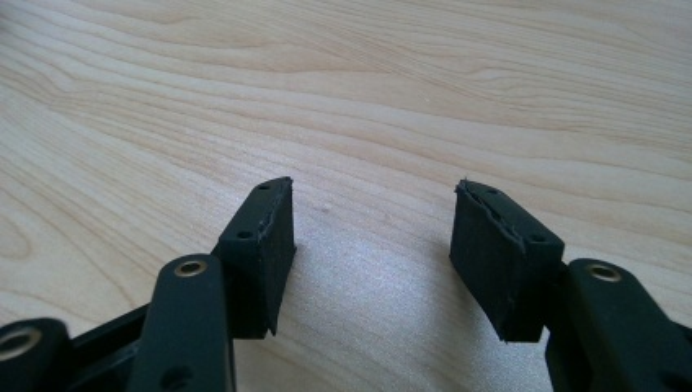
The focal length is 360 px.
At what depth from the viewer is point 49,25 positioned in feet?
0.588

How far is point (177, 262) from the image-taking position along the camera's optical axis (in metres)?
0.067

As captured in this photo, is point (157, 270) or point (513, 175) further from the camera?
point (513, 175)

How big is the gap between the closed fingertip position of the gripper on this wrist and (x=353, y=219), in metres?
0.007

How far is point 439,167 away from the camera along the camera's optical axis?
129mm

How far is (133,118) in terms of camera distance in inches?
5.55

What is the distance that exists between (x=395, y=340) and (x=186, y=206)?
0.257 ft

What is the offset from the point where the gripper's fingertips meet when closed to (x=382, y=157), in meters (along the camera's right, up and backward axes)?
(0.005, 0.023, -0.019)

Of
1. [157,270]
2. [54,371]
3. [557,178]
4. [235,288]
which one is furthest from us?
[557,178]

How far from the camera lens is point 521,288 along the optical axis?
0.070 m

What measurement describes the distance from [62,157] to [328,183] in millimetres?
98

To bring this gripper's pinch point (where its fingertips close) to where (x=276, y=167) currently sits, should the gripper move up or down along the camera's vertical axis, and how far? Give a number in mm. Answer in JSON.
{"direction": "up", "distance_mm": 19}

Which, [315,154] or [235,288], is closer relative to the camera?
[235,288]

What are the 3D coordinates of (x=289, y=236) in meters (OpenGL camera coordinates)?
(-0.015, -0.011, -0.096)

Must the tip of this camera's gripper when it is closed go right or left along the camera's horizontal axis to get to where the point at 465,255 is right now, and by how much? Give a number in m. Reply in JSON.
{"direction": "right", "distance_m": 0.022}

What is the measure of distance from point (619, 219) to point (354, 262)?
0.089m

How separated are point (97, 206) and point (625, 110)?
20.6 cm

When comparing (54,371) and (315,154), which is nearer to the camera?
(54,371)

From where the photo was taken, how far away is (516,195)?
122mm

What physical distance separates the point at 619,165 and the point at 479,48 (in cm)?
8.3

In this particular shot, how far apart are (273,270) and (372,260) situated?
40 mm

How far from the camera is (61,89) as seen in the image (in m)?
0.151

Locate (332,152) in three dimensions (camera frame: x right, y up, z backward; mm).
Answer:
(-5, 16, -132)

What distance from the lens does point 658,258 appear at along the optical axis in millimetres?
108

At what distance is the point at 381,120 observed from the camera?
0.467 ft

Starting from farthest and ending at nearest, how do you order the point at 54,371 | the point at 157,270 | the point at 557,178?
the point at 557,178, the point at 157,270, the point at 54,371

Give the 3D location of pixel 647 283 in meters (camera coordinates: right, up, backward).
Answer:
(0.090, -0.026, -0.104)
